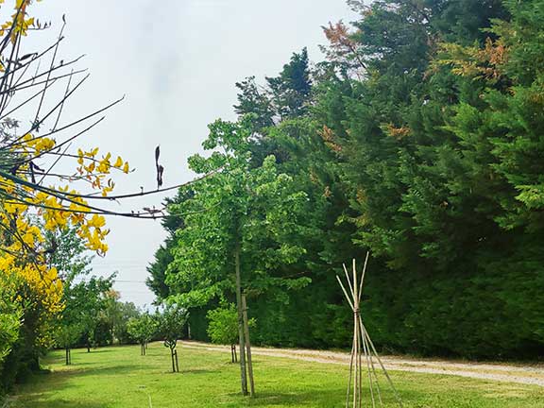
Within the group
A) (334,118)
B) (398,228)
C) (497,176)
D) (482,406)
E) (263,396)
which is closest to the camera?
(482,406)

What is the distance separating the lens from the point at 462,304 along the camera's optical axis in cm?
1322

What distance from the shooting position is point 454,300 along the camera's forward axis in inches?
523

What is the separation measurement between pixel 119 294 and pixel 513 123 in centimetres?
3030

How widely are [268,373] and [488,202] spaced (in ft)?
17.7

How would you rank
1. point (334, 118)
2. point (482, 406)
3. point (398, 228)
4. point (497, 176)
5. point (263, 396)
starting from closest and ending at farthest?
point (482, 406)
point (263, 396)
point (497, 176)
point (398, 228)
point (334, 118)

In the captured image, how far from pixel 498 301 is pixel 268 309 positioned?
8735 mm

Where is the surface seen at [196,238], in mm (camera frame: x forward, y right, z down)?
(9117, -1143, 524)

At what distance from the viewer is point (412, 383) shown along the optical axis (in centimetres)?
938

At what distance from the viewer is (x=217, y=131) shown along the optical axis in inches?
354

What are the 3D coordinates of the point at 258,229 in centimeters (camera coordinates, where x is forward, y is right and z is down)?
(891, -21, 38)

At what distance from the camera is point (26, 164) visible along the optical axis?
5.05ft

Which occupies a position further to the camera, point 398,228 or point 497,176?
point 398,228

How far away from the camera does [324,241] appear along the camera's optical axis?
16454mm

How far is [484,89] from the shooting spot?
1263 cm

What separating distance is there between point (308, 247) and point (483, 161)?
6.75m

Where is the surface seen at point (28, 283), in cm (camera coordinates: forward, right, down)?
(1057, -440, 145)

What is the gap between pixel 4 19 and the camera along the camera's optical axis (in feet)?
6.23

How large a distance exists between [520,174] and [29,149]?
10.5 m

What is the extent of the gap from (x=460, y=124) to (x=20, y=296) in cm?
893

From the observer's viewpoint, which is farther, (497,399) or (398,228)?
(398,228)

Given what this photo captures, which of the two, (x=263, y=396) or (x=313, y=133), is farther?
(x=313, y=133)

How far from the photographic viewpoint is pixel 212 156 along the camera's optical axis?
29.4 ft
